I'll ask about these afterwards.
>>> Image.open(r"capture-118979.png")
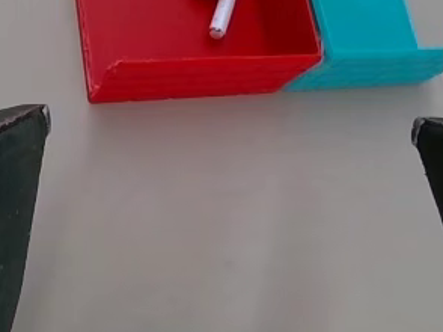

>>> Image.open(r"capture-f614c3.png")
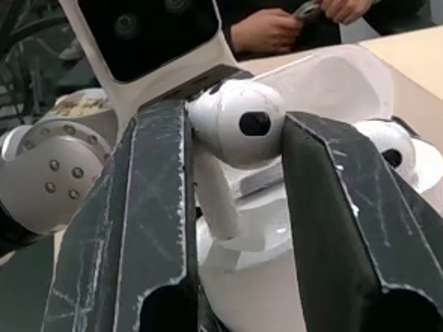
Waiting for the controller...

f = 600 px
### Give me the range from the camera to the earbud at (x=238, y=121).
3.8 inches

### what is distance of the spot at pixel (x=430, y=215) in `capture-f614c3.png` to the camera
2.8 inches

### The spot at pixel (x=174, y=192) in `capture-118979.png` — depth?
7.8 inches

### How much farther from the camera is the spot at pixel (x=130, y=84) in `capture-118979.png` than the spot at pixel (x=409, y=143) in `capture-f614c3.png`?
1.5 inches

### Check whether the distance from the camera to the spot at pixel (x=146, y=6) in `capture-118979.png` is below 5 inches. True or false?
false

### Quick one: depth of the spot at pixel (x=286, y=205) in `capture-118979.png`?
8.4 inches

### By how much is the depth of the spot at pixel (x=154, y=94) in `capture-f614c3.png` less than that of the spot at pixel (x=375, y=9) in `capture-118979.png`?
2.1 inches

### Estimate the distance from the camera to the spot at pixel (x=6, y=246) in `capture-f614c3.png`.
12.1 inches

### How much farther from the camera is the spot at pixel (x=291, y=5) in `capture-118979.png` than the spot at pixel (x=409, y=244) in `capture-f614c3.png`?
5.6 inches

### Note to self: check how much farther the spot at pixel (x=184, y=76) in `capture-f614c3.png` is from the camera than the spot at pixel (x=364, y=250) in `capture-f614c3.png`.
5.2 inches

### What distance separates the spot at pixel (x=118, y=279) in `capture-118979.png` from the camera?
7.2 inches

